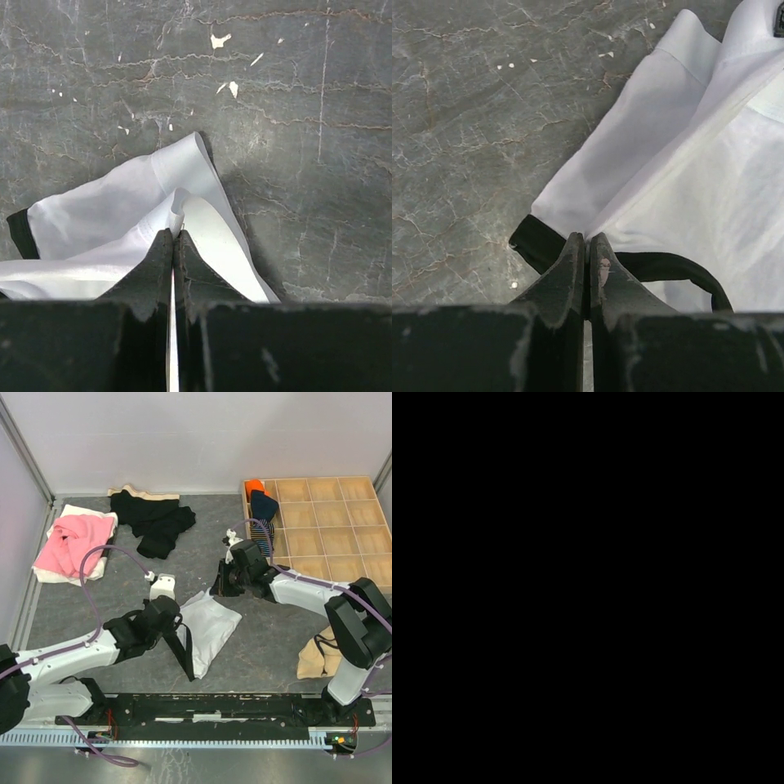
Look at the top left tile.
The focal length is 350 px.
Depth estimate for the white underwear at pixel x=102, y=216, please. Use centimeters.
22.9 cm or so.
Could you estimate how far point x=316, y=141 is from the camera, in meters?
It's 0.167 m away.
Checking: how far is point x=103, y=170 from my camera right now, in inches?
Point x=103, y=170 sits about 9.1 in away.
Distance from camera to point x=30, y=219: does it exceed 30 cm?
No
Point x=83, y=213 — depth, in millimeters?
Its depth is about 235 mm.
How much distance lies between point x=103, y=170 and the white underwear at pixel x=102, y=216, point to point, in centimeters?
3.1 cm or so.
